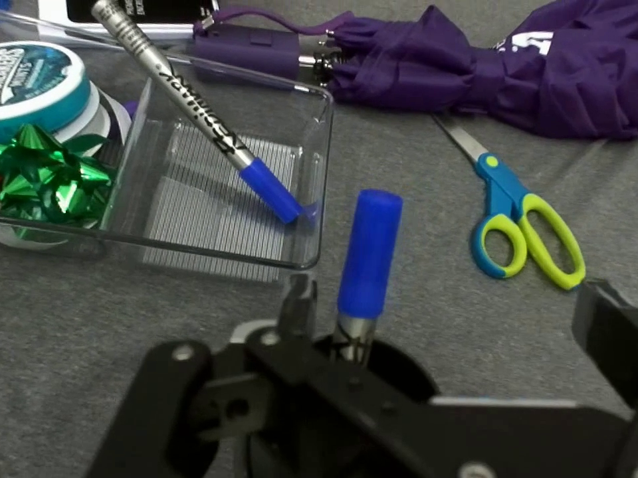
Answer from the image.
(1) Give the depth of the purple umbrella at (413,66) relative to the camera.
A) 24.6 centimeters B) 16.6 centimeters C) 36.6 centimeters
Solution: C
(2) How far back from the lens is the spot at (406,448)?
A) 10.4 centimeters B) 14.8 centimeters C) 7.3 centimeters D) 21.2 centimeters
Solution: C
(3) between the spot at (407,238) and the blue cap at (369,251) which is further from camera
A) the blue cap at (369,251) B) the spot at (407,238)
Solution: B
